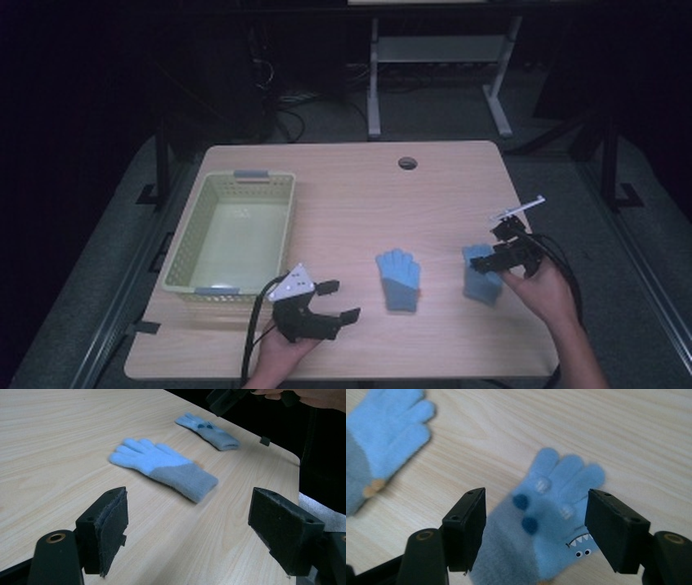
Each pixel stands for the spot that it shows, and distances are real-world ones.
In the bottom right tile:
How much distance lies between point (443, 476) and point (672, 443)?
0.202m

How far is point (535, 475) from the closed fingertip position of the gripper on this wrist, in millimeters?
38

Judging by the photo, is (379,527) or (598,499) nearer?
(598,499)

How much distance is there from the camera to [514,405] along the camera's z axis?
170mm

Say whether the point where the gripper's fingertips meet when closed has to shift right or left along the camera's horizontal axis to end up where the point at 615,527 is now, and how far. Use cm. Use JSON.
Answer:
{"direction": "right", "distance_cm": 3.1}

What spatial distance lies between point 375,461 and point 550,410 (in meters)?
0.166

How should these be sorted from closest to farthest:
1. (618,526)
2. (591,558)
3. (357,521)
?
(618,526) → (591,558) → (357,521)

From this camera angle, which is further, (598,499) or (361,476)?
(361,476)

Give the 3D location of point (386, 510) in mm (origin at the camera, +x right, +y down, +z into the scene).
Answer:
(-120, 21, 160)

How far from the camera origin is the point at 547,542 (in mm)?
133

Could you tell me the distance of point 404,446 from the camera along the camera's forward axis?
0.161 metres

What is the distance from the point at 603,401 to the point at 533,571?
16.0 cm

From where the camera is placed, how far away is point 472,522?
78mm

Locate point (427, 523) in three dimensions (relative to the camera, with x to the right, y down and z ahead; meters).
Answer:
(-0.080, 0.032, 0.154)

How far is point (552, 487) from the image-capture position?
143 mm

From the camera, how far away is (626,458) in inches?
5.97

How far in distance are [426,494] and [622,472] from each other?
6.79 inches

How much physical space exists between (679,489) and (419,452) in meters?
0.230

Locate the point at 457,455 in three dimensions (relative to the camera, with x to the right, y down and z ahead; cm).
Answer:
(-5.7, -2.9, 16.4)

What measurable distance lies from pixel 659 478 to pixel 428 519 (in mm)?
199

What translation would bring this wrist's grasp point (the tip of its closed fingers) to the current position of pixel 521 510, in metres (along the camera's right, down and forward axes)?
(-0.007, 0.011, 0.024)

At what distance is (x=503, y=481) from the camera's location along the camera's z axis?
156 millimetres

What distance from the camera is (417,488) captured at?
161mm

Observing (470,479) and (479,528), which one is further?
(470,479)

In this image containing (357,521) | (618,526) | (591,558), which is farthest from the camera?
(357,521)

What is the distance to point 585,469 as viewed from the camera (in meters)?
0.146

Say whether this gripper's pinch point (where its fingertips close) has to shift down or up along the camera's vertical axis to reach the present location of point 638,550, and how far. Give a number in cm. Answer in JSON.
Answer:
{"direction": "down", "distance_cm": 1.7}
